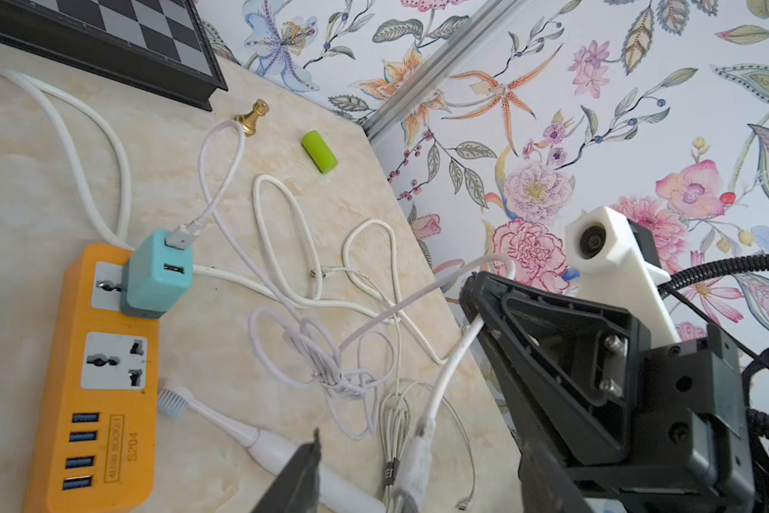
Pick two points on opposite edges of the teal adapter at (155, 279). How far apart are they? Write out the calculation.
Actual size ~ 4.3 cm
Edge pixels: (130, 257), (178, 299)
Size in the image = sqrt((178 - 130)**2 + (299 - 257)**2) = 64 px
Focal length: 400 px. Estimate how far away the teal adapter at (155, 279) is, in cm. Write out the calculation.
Depth = focal length * actual size / size in the image = 400 * 4.3 / 64 = 26.9 cm
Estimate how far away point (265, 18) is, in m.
0.602
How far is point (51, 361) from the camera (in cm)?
24.5
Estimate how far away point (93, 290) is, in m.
0.259
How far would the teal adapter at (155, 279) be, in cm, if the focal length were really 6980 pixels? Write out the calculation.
Depth = focal length * actual size / size in the image = 6980 * 4.3 / 64 = 469.0 cm
